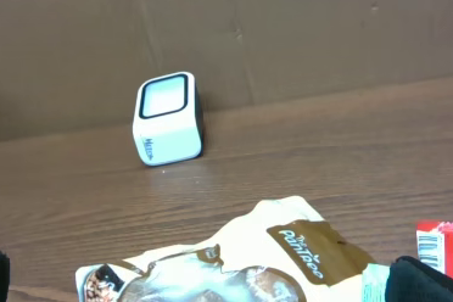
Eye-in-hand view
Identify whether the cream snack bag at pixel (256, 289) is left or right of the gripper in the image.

Right, that's it.

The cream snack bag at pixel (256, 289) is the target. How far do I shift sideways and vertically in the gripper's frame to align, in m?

It's 0.040 metres right and 0.155 metres down.

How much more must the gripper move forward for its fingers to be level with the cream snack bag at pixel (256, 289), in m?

The cream snack bag at pixel (256, 289): 0.142 metres.

